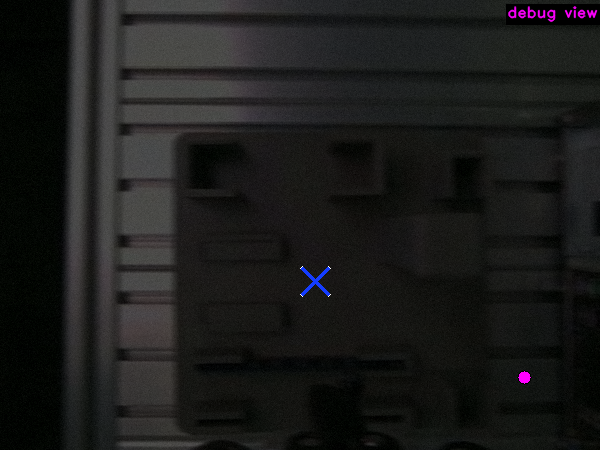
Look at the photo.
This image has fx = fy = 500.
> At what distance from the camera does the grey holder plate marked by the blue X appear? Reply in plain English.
Maybe 13.8 inches.
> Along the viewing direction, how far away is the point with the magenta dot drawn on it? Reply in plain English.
It's about 14.1 inches away.
